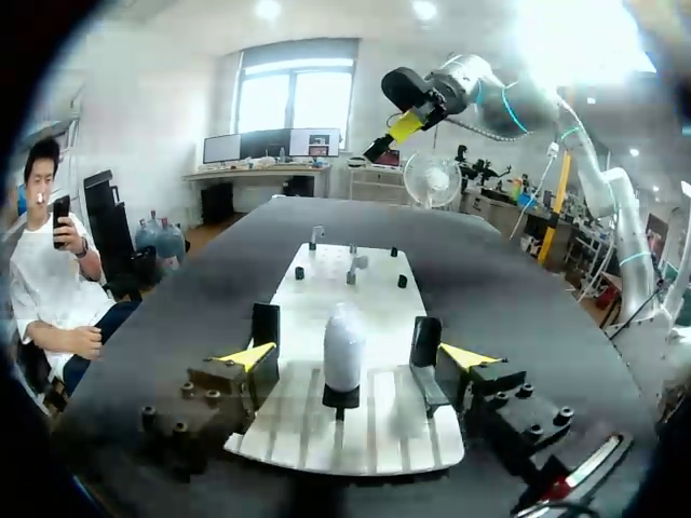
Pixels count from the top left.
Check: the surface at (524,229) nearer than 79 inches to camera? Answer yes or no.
yes
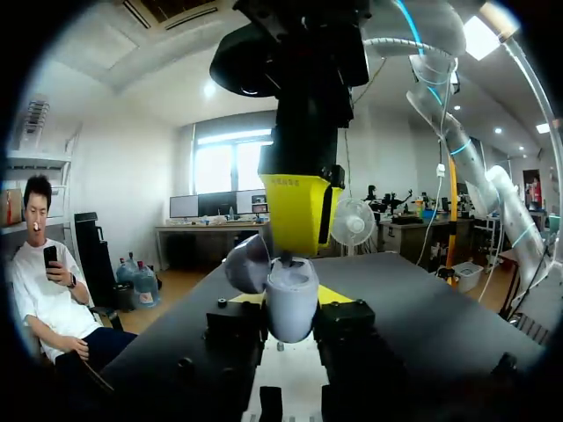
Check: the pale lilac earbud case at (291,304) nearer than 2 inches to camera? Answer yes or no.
no
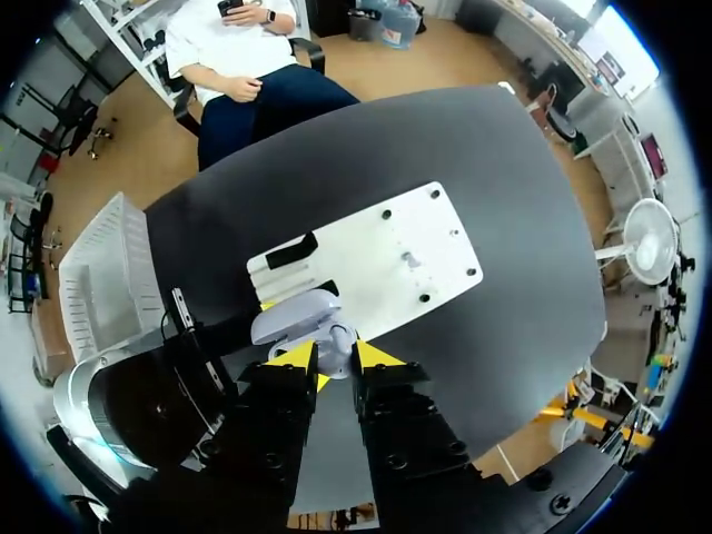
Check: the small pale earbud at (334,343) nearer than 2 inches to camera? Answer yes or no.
no
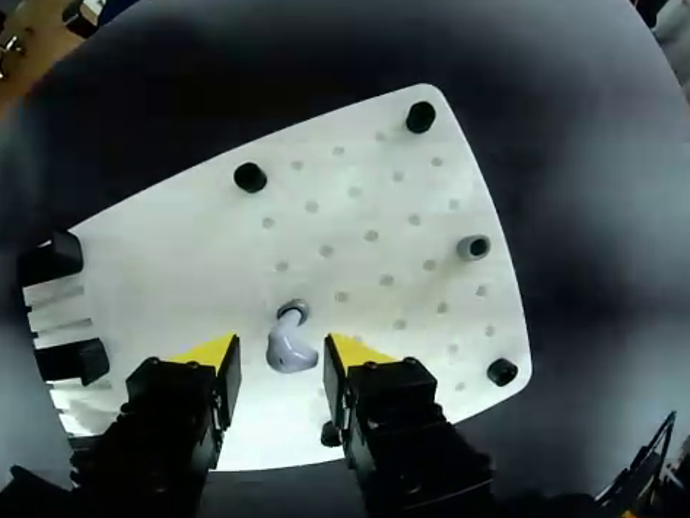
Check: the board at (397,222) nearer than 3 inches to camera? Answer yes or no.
no
